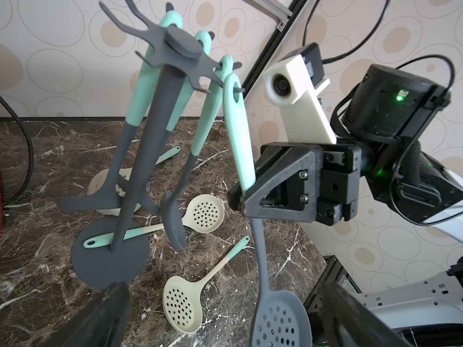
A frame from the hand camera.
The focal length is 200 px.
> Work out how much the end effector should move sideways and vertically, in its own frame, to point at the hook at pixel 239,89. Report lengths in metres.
It's 0.011m to the right and 0.076m up in the gripper's frame.
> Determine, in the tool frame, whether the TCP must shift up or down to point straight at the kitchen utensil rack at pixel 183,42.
The gripper should go up.
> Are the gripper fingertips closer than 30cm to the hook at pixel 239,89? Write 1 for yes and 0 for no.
1
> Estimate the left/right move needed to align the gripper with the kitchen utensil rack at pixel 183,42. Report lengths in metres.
Close to 0.031m to the left.
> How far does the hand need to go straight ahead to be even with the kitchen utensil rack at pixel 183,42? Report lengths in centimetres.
11.8cm.
